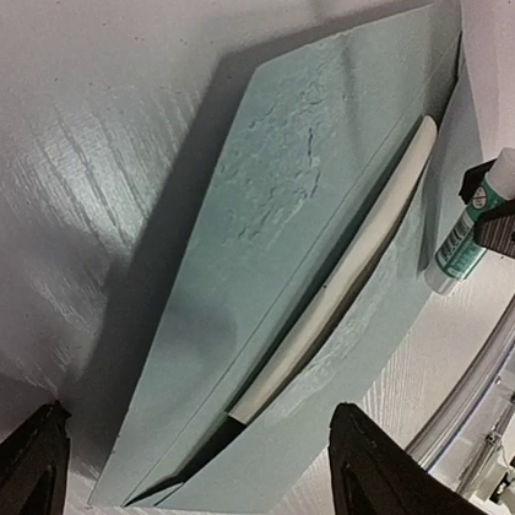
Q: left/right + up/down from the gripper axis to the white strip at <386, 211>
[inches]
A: right: 2.6 inches, then up: 1.1 inches
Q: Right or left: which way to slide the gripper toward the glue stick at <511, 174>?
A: right
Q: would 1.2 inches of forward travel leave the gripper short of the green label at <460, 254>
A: yes
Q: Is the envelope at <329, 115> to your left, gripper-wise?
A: no
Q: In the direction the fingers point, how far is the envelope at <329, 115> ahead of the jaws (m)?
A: 0.056 meters
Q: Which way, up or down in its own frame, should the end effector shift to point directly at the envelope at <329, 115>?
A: up
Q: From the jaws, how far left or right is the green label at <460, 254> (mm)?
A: right: 110 millimeters
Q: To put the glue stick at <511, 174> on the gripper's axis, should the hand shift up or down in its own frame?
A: up
